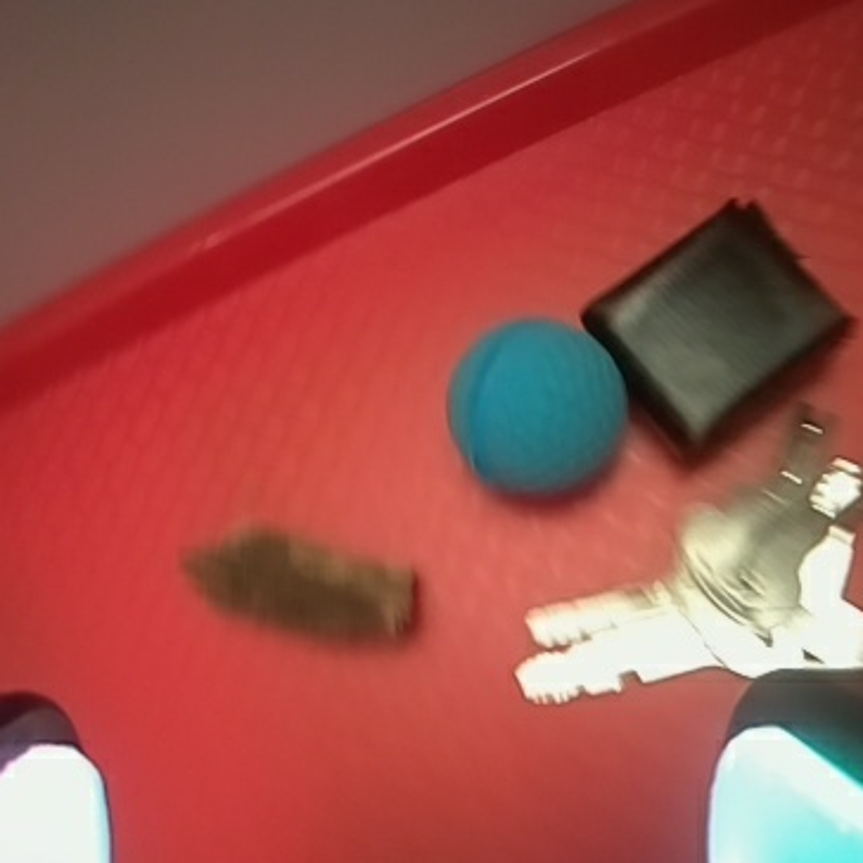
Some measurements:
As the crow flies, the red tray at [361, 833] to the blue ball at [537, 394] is 0.115 metres.
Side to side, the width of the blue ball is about 0.040 metres.
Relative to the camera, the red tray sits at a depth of 0.191 metres.
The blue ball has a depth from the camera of 0.171 metres.
